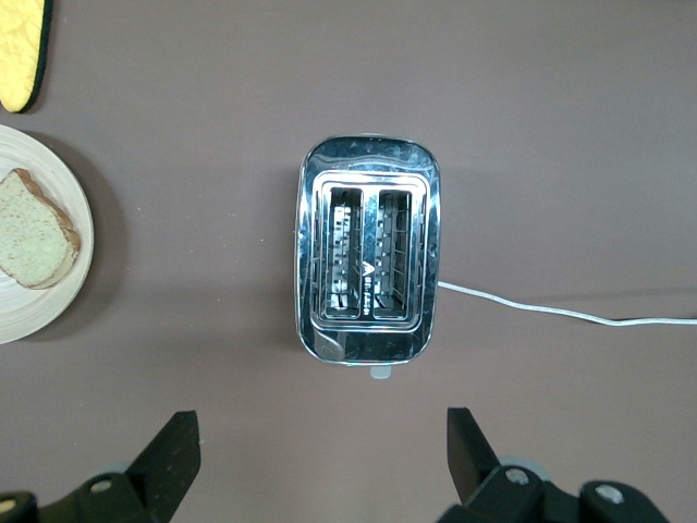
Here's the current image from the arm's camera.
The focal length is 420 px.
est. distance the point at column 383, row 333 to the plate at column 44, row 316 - 18.9 inches
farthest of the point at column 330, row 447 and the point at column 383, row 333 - the point at column 330, row 447
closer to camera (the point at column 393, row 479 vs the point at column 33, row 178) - the point at column 33, row 178
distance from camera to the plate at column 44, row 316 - 22.9 inches
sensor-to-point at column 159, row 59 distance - 23.1 inches
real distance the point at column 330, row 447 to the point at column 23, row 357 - 18.8 inches
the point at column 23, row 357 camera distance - 24.4 inches
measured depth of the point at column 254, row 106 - 23.7 inches
